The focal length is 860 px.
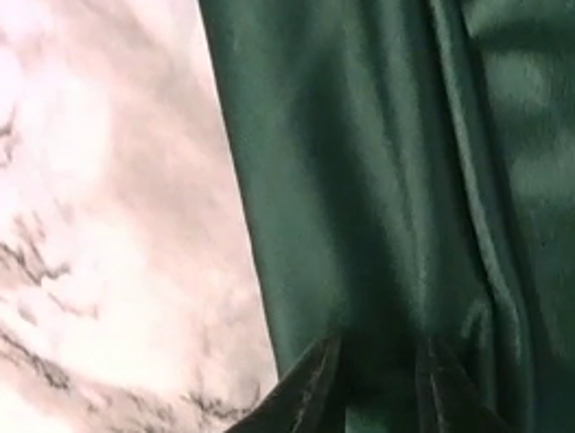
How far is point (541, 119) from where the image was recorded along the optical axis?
0.425ft

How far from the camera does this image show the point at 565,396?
141mm

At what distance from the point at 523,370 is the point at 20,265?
12.0 cm

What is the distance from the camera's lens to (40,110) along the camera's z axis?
0.612ft

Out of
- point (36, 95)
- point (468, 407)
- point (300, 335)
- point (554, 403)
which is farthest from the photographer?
point (36, 95)

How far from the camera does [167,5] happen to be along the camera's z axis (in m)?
0.162

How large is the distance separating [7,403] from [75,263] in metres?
0.053

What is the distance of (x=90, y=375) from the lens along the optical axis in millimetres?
206

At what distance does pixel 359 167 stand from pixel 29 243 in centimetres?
8.9

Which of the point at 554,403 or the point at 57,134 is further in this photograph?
the point at 57,134

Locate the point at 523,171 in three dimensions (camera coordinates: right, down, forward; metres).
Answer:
(0.038, -0.007, 0.133)

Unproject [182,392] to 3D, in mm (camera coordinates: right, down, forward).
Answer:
(-23, 39, 193)

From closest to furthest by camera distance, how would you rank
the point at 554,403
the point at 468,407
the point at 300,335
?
the point at 468,407, the point at 554,403, the point at 300,335

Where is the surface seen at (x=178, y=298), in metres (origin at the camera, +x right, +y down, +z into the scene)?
(-0.022, 0.017, 0.184)

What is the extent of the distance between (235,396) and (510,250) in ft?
0.244

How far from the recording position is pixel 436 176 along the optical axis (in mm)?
138

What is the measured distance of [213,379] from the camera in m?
0.187

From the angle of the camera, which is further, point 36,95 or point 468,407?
point 36,95

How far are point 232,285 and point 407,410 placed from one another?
0.043 meters

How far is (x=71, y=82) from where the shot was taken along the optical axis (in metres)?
0.180

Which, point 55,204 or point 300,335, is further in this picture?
point 55,204

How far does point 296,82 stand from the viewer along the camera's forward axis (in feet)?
0.488
